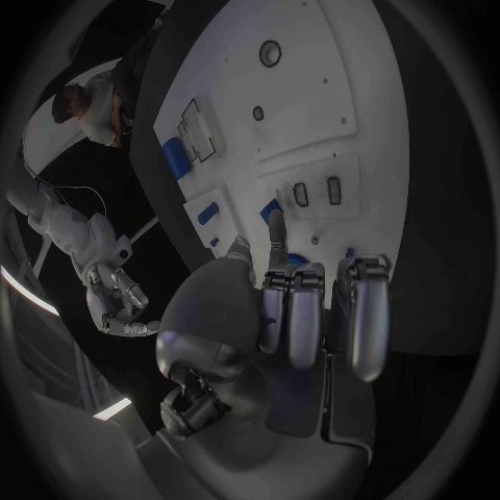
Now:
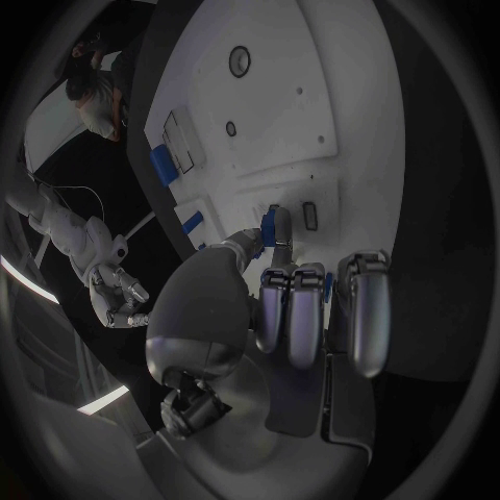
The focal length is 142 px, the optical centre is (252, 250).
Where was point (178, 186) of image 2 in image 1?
[190, 181]
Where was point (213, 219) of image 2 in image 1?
[229, 208]
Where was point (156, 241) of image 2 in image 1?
[158, 248]
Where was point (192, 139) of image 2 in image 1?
[212, 126]
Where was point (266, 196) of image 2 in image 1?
[291, 176]
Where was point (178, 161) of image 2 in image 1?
[195, 151]
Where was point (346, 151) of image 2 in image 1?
[363, 131]
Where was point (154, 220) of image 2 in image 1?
[158, 225]
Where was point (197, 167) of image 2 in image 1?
[215, 156]
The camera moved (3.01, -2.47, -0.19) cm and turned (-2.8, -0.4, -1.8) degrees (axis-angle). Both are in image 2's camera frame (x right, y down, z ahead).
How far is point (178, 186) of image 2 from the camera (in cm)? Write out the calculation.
Match in image 1: (190, 181)
Lens distortion: too large to triangulate
Depth by eye ≈ 25.5 cm
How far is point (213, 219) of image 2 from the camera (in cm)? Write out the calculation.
Match in image 1: (229, 208)
Lens distortion: too large to triangulate
Depth by eye ≈ 21.8 cm
